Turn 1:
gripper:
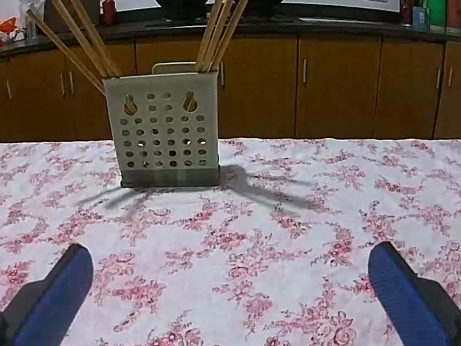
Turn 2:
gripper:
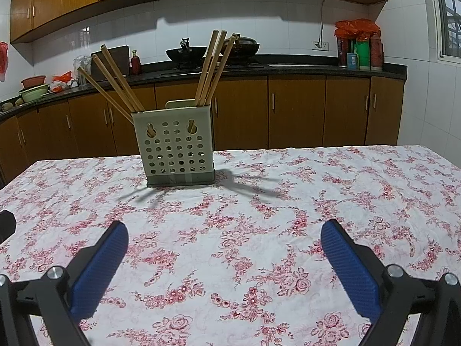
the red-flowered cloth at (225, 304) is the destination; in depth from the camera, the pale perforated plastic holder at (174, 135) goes closer
